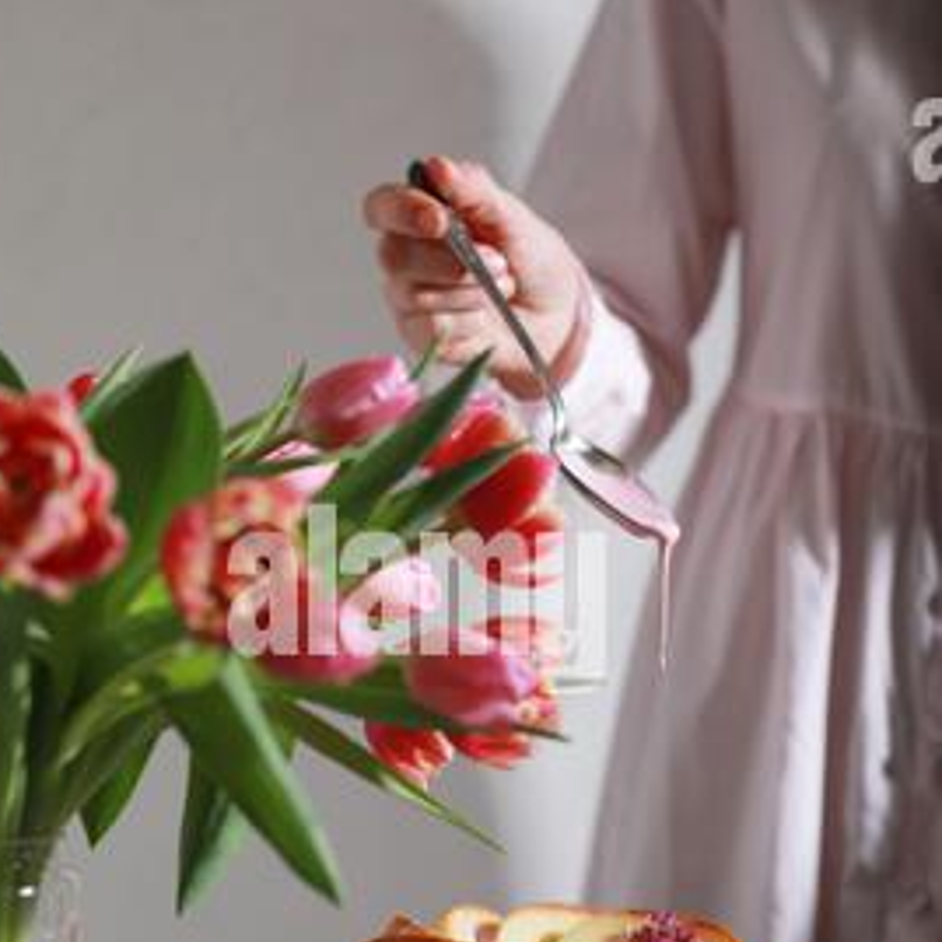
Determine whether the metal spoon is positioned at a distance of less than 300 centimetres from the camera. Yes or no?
Yes.
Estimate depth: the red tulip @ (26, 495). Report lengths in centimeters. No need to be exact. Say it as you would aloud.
One hundred twenty-eight centimetres.
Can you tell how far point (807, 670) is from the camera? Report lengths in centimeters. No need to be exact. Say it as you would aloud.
Two hundred thirty-six centimetres.
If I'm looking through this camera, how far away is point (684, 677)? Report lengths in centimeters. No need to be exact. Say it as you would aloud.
Two hundred forty-six centimetres.
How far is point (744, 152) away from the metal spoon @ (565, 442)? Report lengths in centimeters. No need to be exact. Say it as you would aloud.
Seventy-four centimetres.
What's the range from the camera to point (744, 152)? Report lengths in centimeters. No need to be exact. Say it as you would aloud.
Two hundred forty-eight centimetres.
